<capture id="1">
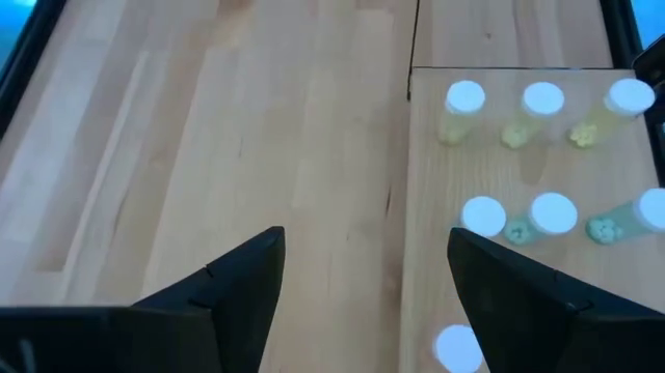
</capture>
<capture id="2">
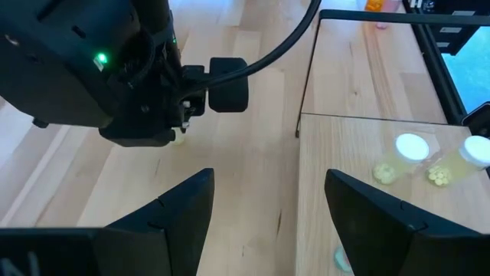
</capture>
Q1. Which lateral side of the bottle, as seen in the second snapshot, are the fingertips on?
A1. Left.

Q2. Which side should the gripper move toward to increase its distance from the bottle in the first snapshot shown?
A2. Left.

